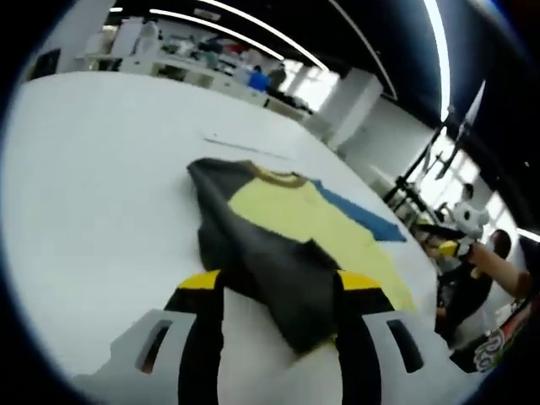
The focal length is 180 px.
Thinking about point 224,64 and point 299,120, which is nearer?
point 299,120

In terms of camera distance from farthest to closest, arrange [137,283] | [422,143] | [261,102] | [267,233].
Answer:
[422,143] > [261,102] > [267,233] > [137,283]

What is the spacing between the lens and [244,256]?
13.0 cm

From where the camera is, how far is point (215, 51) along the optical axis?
3.804m

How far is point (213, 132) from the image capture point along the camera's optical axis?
338 mm

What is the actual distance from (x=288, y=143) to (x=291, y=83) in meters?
5.825

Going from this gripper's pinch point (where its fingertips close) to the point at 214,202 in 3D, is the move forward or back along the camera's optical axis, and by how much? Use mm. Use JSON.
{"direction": "forward", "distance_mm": 36}

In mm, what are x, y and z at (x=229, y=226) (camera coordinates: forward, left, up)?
(143, 40, -23)

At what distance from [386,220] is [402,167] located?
13.578 ft

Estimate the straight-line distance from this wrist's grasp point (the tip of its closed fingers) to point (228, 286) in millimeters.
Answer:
43

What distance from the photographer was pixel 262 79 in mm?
2110

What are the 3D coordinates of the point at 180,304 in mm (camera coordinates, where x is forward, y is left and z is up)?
(67, 47, -52)

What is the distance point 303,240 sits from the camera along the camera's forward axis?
21.5 cm

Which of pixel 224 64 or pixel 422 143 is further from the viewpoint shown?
pixel 224 64

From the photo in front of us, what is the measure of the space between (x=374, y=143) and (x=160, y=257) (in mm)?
4934

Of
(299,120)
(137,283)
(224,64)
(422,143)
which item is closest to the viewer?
(137,283)

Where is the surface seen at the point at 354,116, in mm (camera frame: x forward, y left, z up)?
(3653, -1842, 1925)

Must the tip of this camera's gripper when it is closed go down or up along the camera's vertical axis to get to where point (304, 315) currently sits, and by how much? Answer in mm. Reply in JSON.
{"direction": "down", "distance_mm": 44}

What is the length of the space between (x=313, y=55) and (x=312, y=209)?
585.6 cm

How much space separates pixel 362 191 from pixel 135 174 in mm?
649

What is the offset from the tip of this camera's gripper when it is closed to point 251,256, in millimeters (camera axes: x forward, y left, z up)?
(7, 17, 5)

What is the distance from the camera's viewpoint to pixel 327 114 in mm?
3925

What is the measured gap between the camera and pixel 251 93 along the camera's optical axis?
1.969 meters

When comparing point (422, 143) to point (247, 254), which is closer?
point (247, 254)

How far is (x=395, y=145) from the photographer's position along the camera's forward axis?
3.651 meters

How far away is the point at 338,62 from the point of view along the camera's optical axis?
12.334 ft

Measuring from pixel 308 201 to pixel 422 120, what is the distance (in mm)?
4982
